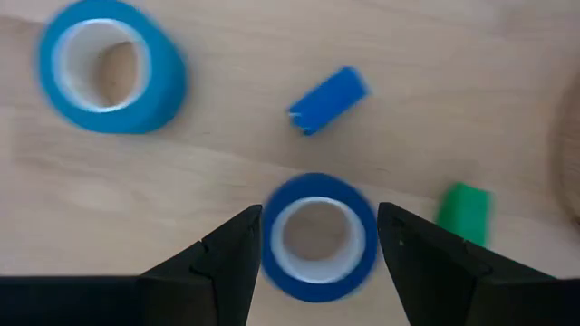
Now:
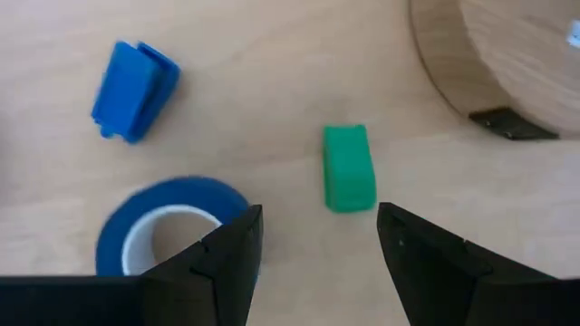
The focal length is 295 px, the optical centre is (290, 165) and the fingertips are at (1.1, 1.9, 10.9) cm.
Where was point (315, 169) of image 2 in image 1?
[431, 210]
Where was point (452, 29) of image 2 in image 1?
out of view
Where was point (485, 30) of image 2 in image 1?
out of view
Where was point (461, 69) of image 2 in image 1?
out of view
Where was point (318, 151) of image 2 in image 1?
[439, 197]
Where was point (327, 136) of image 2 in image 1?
[457, 190]
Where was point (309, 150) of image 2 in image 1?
[432, 194]
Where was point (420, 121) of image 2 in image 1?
[534, 209]
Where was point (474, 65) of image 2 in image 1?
out of view
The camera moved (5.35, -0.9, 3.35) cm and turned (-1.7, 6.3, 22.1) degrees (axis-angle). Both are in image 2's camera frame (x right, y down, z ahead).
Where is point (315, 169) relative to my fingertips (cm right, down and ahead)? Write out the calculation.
In image 1: (431, 210)
Lens distortion: small
With the camera's turn undone = (431, 210) rotated by (1.7, -6.3, -22.1) degrees = (398, 152)
Shift in x = 398 − 315 = 83 px
Pixels from centre = 398 − 290 = 108 px
Depth = (focal length × move right − pixels from centre × move ahead) / shift = (295 × 5.35 − 108 × 3.35) / 83 = (1578.25 − 361.8) / 83 = 1216.45 / 83 = 14.7 cm
Right of the camera = (x − centre x) × depth / focal length = (315 − 290) × 14.7 / 295 = 1.2 cm
Down from the camera = (y − centre y) × depth / focal length = (169 − 165) × 14.7 / 295 = 0.2 cm
Offset = (right, down, depth) − fingertips = (1.2, 0.2, 14.7) − (1.1, 1.9, 10.9) = (0.1, -1.7, 3.8) cm
If I closed now, would that point be between the fingertips? no
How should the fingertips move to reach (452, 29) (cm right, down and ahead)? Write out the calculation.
In image 1: out of view, so can't triangulate
Estimated depth ≈ 11.9 cm
Right of the camera = (x − centre x) × depth / focal length = (452 − 290) × 11.9 / 295 = 6.5 cm
Down from the camera = (y − centre y) × depth / focal length = (29 − 165) × 11.9 / 295 = -5.5 cm
Offset = (right, down, depth) − fingertips = (6.5, -5.5, 11.9) − (1.1, 1.9, 10.9) = (5.4, -7.4, 1.0) cm
If I closed now, would that point be between the fingertips? no
